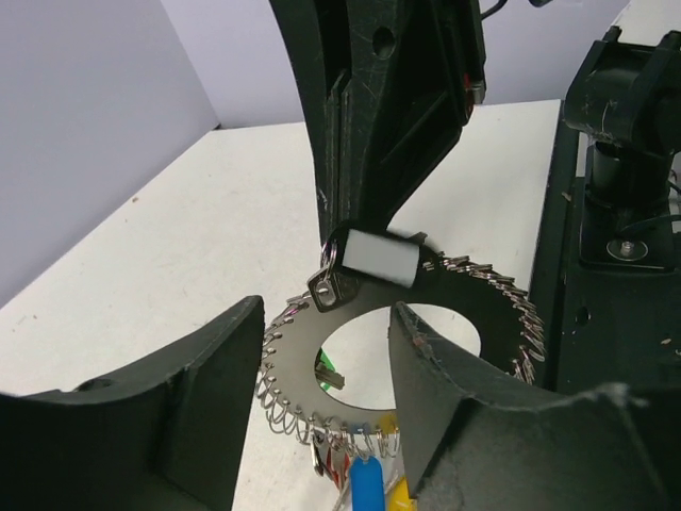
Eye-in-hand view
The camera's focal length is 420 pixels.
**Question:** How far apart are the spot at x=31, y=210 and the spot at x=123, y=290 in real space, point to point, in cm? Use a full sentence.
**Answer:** A string stretched from the spot at x=31, y=210 to the spot at x=123, y=290 would measure 24.4 centimetres.

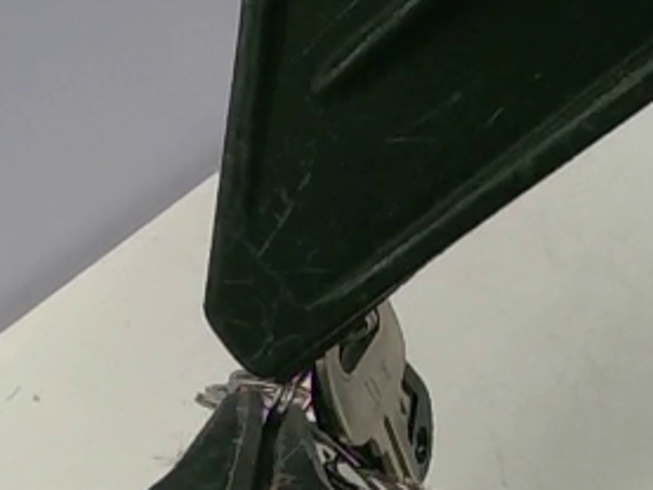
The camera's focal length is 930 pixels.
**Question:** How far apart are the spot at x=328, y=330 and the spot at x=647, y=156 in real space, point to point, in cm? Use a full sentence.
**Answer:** A string stretched from the spot at x=328, y=330 to the spot at x=647, y=156 would measure 59.8 centimetres.

